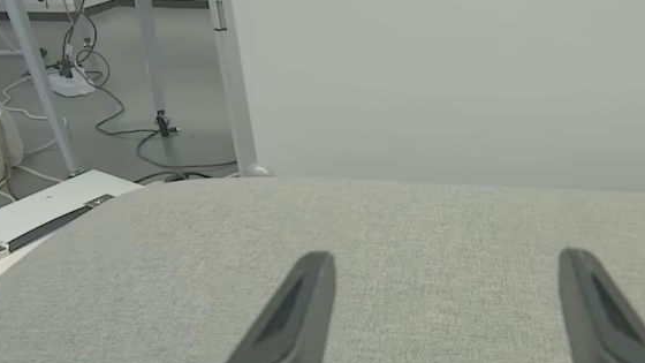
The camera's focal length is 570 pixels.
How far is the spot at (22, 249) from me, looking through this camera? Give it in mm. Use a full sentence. The camera is separated from the spot at (22, 249) by 736 mm.
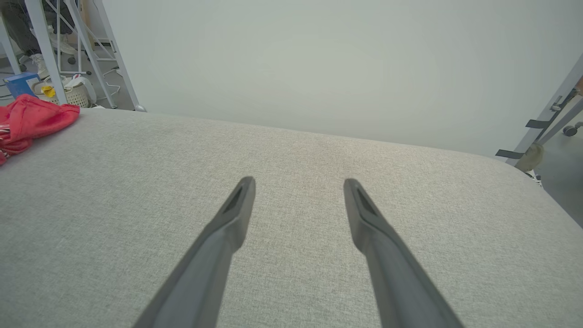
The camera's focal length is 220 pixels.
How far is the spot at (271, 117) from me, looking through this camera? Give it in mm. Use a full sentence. The camera is separated from the spot at (271, 117) by 640 mm.
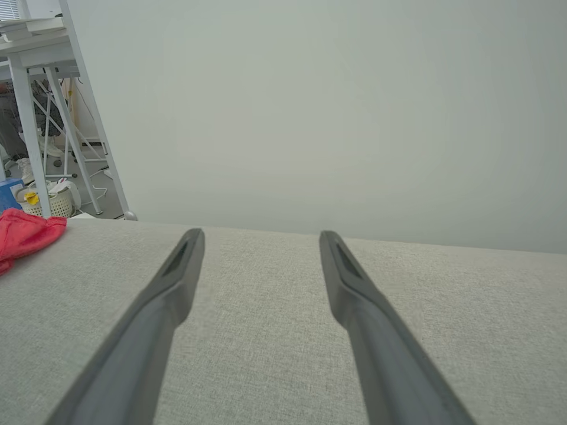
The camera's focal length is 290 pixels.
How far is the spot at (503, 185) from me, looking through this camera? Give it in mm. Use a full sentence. The camera is separated from the spot at (503, 185) by 499 mm.
